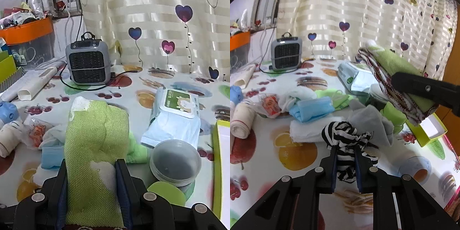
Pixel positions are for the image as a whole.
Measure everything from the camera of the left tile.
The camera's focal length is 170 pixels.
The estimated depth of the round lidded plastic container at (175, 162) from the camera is 0.204 m.
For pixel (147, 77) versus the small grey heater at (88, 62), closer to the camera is the small grey heater at (88, 62).
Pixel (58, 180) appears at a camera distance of 0.087 m.
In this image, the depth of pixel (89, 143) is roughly 0.115 m.
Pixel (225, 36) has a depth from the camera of 0.452 m.
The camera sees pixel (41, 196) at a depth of 0.072 m.
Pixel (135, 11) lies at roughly 0.514 m from the camera.
